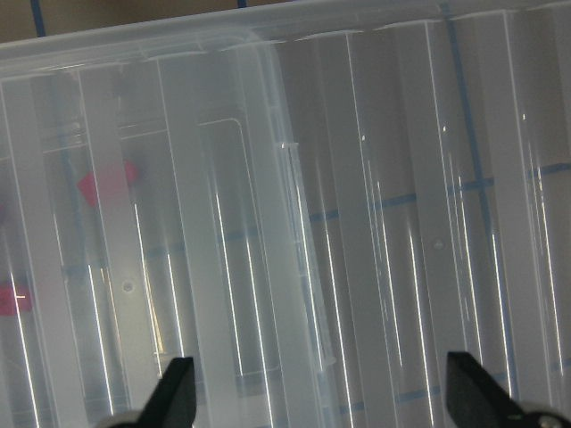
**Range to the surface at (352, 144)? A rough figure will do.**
50 cm

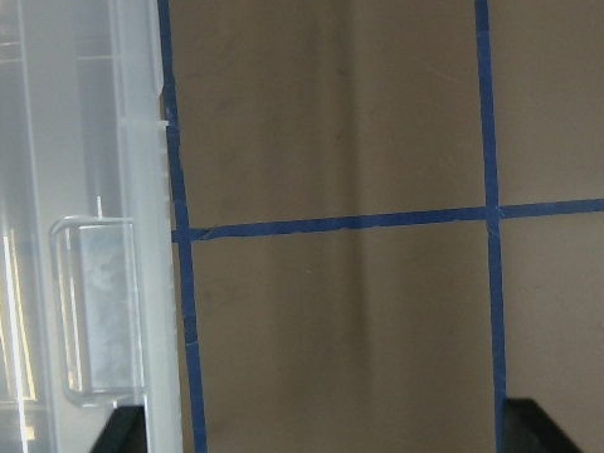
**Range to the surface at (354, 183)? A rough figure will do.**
45 cm

